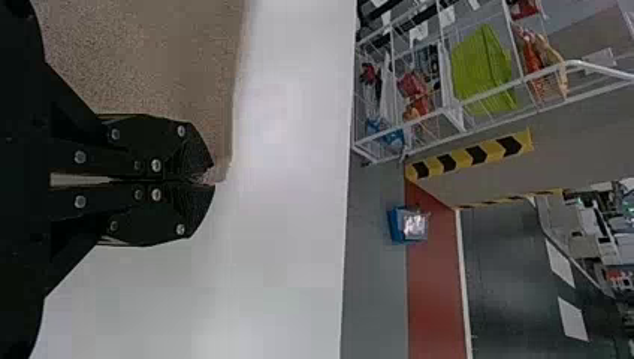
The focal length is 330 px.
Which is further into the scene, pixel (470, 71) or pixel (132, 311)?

pixel (470, 71)

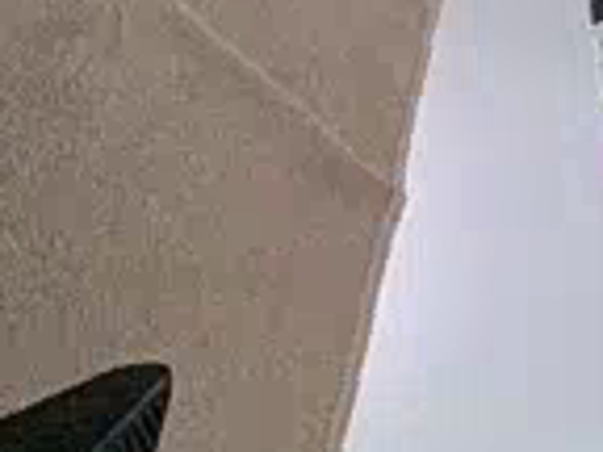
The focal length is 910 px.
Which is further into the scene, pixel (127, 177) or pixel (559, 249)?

pixel (559, 249)

